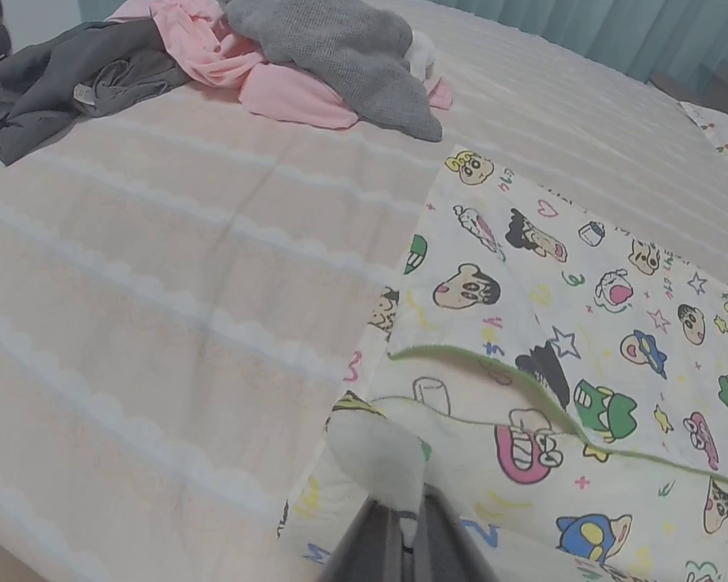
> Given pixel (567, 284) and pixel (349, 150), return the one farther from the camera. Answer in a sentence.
Pixel (349, 150) lies farther out.
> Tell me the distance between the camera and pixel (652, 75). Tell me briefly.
Looks like 110 centimeters.
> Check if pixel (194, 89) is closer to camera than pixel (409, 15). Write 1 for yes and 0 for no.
1
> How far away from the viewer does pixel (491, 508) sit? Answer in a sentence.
That's 14 centimeters.
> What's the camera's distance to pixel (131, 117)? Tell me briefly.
About 34 centimeters from the camera.
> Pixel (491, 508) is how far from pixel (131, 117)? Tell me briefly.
Close to 49 centimeters.
